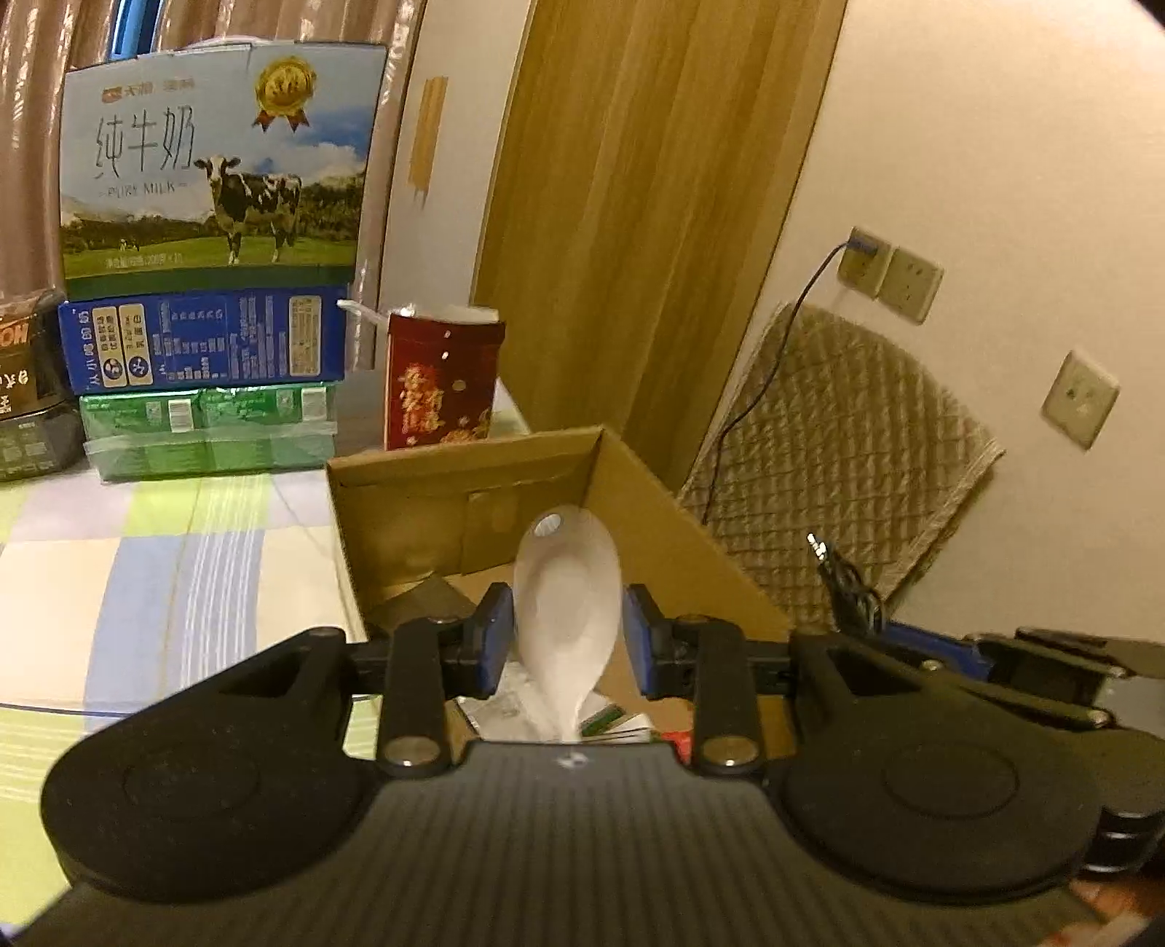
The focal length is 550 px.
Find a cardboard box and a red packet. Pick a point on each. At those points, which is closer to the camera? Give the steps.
Cardboard box: at (264, 336), depth ≈ 39.8 cm
Red packet: at (443, 366), depth ≈ 45.5 cm
Depths: 39.8 < 45.5
Closer: cardboard box
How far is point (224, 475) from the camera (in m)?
0.45
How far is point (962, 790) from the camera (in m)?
0.04
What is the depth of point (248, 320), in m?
0.39
